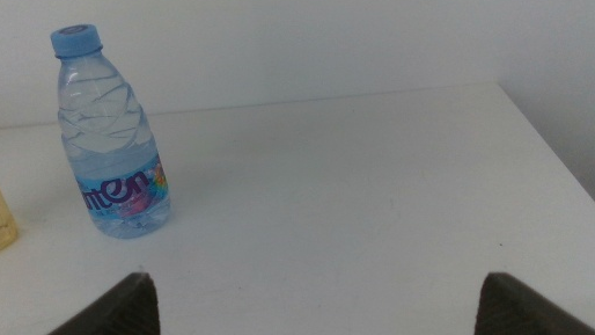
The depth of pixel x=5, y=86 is 62.1 cm.
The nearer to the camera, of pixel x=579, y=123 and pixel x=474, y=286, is pixel x=474, y=286.
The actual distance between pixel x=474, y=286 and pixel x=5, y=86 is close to 56.9 cm.
